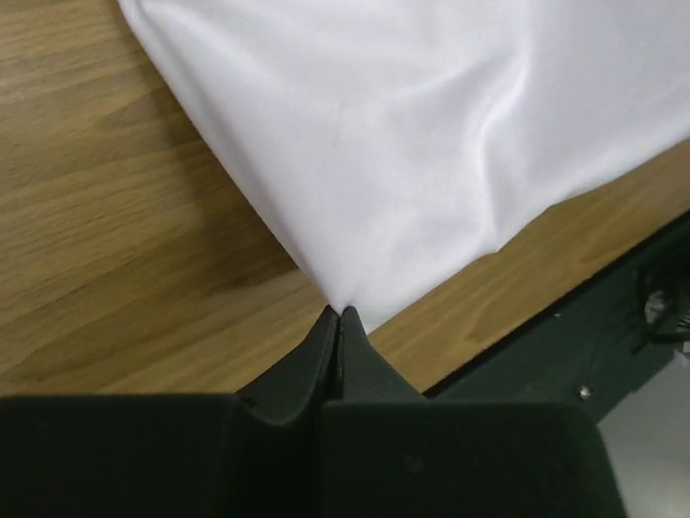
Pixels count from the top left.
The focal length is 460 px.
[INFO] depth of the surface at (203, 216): 7 inches
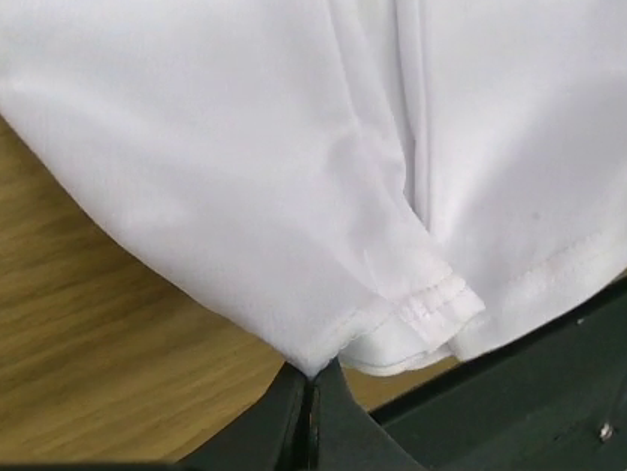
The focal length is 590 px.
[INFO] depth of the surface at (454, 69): 8 inches
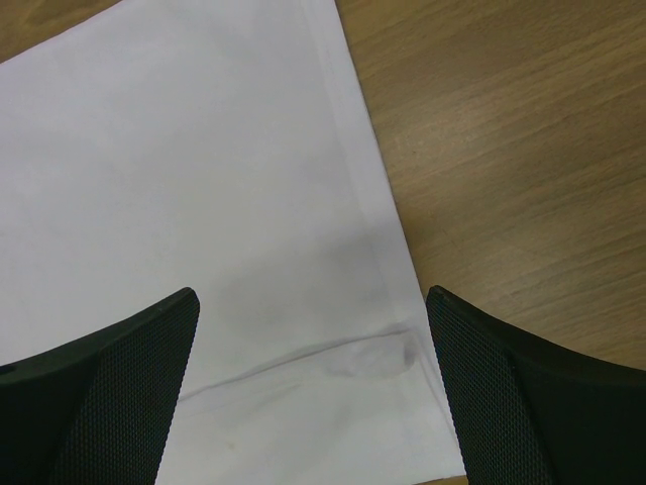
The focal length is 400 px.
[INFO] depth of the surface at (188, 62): 10 inches
